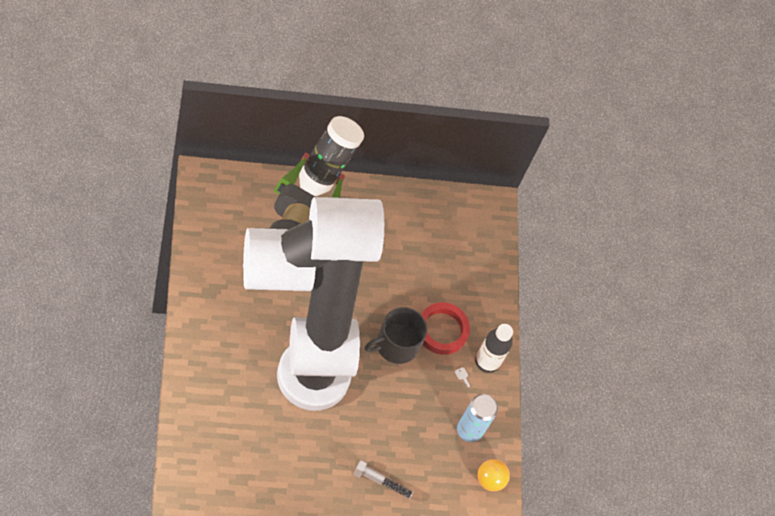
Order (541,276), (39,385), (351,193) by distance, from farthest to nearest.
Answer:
(541,276) > (39,385) > (351,193)

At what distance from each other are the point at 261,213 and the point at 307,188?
206 mm

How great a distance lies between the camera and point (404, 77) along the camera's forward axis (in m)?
4.886

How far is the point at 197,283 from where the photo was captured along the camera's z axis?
3.583 m

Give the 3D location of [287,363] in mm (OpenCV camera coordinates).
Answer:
(-192, 203, 3506)

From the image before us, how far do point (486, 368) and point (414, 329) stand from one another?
0.161 m

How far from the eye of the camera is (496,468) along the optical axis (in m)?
3.465

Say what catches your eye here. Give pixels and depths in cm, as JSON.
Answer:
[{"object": "bolt", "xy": [380, 479], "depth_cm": 344.9}, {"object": "mug", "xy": [400, 335], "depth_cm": 360.5}]

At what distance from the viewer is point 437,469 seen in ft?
11.495

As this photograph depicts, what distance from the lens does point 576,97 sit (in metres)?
4.953

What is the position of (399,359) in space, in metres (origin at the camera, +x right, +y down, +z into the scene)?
(0.023, 0.200, 3.565)

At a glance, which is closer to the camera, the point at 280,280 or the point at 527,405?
the point at 280,280

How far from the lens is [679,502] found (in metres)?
4.499

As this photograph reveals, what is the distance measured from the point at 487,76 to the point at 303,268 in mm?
1857

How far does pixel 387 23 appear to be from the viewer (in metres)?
4.950

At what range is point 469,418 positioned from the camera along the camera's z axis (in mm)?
3450

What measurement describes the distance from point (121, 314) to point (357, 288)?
52.73 inches

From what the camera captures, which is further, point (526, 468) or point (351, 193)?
point (526, 468)
